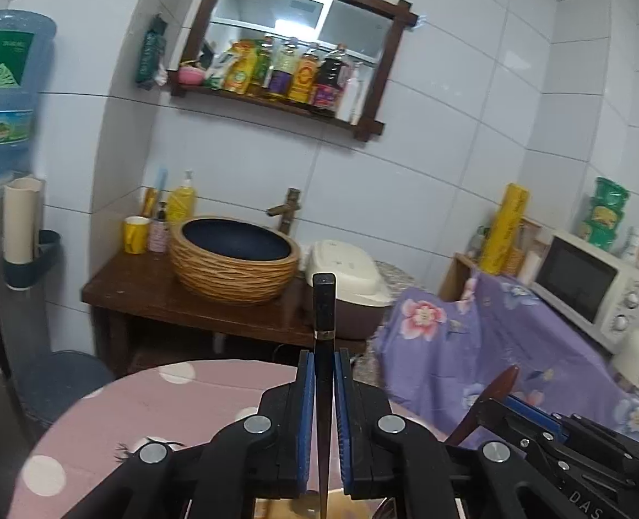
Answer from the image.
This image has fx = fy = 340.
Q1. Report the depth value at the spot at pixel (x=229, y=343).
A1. 107.0 cm.

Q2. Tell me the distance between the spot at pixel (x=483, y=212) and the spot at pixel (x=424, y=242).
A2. 30.9 cm.

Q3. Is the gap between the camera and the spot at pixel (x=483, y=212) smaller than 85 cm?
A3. No.

